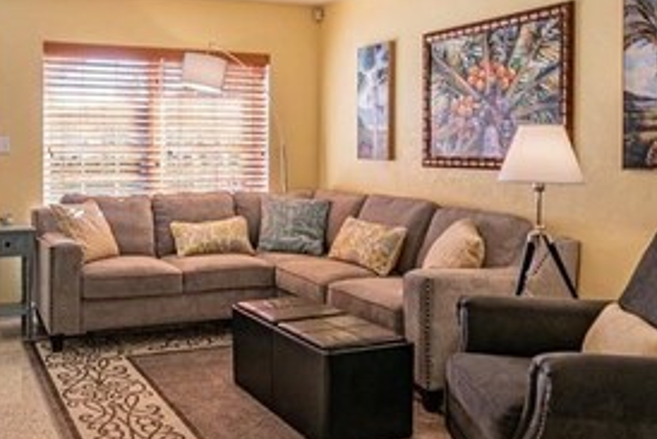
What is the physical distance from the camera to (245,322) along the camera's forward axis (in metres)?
3.38

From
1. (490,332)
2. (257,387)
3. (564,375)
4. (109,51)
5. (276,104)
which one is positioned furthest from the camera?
(276,104)

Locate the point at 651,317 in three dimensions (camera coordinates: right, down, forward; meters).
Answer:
(1.03, 0.31, 2.53)

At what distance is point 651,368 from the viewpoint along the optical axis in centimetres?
212

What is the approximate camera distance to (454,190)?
4347 mm

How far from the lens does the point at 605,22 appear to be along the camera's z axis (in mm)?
3420

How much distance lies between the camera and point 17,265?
4.44 meters

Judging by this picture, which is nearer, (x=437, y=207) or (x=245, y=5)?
(x=437, y=207)

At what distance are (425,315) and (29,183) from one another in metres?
2.83

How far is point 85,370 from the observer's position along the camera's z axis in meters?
3.58

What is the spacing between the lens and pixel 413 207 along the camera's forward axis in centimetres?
433

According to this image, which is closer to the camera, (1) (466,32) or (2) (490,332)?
(2) (490,332)

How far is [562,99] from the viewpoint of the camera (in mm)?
3624

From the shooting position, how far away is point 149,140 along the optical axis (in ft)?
16.1

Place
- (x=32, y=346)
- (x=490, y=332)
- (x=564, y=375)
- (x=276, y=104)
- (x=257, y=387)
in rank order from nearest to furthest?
1. (x=564, y=375)
2. (x=490, y=332)
3. (x=257, y=387)
4. (x=32, y=346)
5. (x=276, y=104)

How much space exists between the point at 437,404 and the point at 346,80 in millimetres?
2724

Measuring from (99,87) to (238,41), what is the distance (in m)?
1.18

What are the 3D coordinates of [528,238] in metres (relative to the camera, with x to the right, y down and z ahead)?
(0.87, 0.07, 3.34)

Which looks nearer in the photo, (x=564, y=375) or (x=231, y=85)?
(x=564, y=375)

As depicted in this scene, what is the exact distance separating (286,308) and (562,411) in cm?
155

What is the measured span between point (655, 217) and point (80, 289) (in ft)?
9.56

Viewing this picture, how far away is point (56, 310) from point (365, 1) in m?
3.10

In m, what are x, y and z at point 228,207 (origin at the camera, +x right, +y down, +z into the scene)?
(-0.75, -0.09, 4.91)
